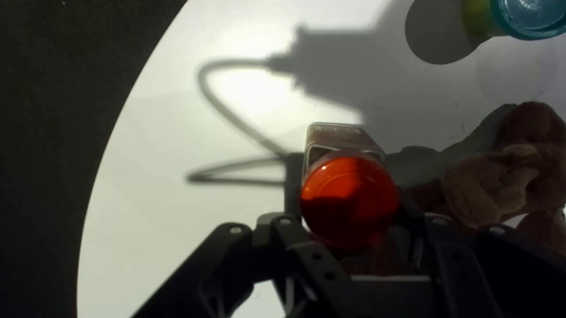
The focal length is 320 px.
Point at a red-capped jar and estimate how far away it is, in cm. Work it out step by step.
Location: (348, 192)
Endpoints: (302, 185), (397, 193)
Apparent size = sqrt((397 - 302)^2 + (193 - 185)^2) = 95 px
Physical size ≈ 4.2 cm
Depth = focal length * physical size / apparent size = 320 * 4.2 / 95 = 14.1 cm
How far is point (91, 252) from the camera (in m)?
0.294
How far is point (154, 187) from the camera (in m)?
0.272
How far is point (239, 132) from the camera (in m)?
0.254
